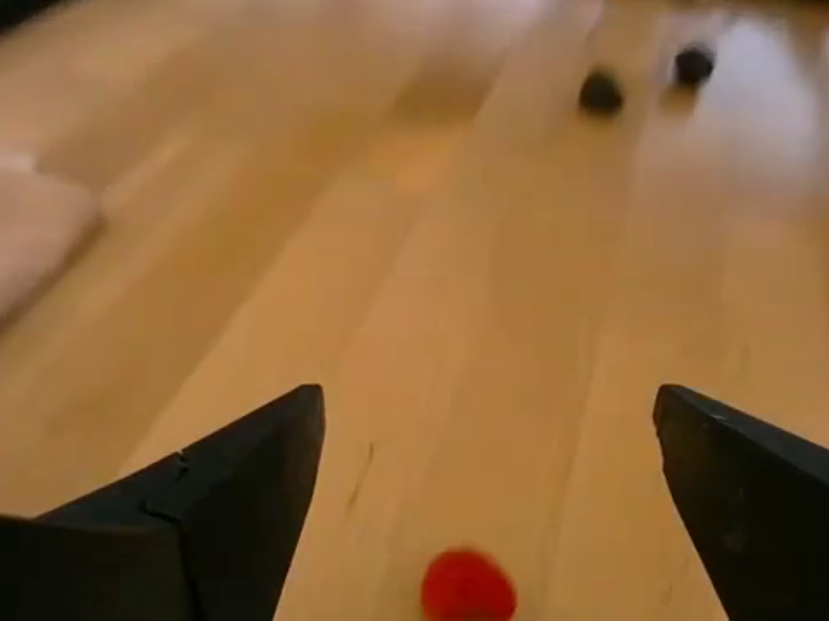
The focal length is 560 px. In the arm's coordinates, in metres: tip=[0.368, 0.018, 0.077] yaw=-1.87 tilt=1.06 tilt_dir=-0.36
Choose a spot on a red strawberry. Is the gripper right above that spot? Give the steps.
Red strawberry: pixel (467, 585)
Going straight down, the gripper lands at: (432, 557)
Offset right in the image ≈ 0.010 m
Offset up in the image ≈ -0.008 m
Image right, in the arm's axes = (cos(yaw), sin(yaw)) = (cos(-1.87), sin(-1.87)) = (-0.295, -0.956)
Image up, in the arm's axes = (-sin(yaw), cos(yaw)) = (0.956, -0.295)
Move = offset right × image right + offset up × image up = 0.010 × (-0.295, -0.956) + (-0.008) × (0.956, -0.295) = (-0.011, -0.007) m
Goal = tip + move = (0.368, 0.018) + (-0.011, -0.007) = (0.357, 0.011) m
Length of the move = √((-0.011)² + (-0.007)²) = 0.013 m
Lined up (within 0.02 m)? 0.013 < 0.02, so yes
